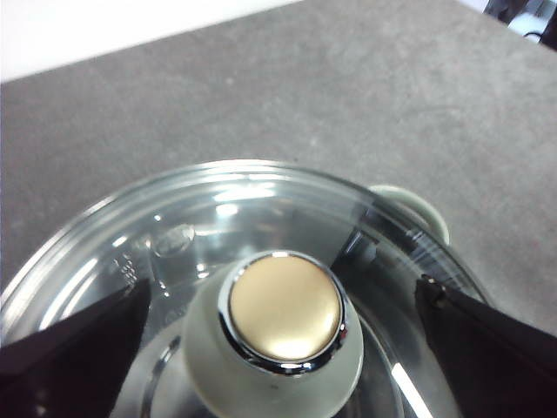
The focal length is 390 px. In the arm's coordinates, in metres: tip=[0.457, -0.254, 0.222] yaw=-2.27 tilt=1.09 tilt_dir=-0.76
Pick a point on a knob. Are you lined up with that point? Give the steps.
Knob: at (283, 318)
Going straight down, the gripper lands at: (280, 309)
Offset right in the picture: about 0.001 m
Offset up in the picture: about -0.003 m
Picture right, in the arm's axes = (cos(yaw), sin(yaw)) = (cos(-2.27), sin(-2.27)) = (-0.644, -0.765)
Picture up, in the arm's axes = (-sin(yaw), cos(yaw)) = (0.765, -0.644)
Move = offset right * picture right + offset up * picture up = 0.001 * (-0.644, -0.765) + (-0.003) * (0.765, -0.644) = (-0.003, 0.001) m
New position = tip + move = (0.457, -0.254) + (-0.003, 0.001) = (0.454, -0.253) m
Length of the move = sqrt((-0.003)^2 + 0.001^2) = 0.003 m
Lined up (within 0.02 m)? 0.003 < 0.02, so yes
